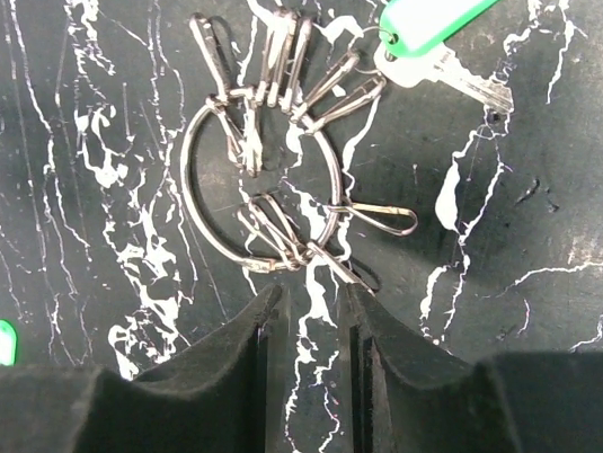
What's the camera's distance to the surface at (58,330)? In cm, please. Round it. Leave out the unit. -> 32
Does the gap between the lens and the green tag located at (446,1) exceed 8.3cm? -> yes
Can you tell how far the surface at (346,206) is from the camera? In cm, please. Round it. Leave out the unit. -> 19
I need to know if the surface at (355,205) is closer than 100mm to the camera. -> no
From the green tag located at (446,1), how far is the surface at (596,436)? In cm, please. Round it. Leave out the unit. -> 15
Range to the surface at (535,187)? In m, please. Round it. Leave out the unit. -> 0.16
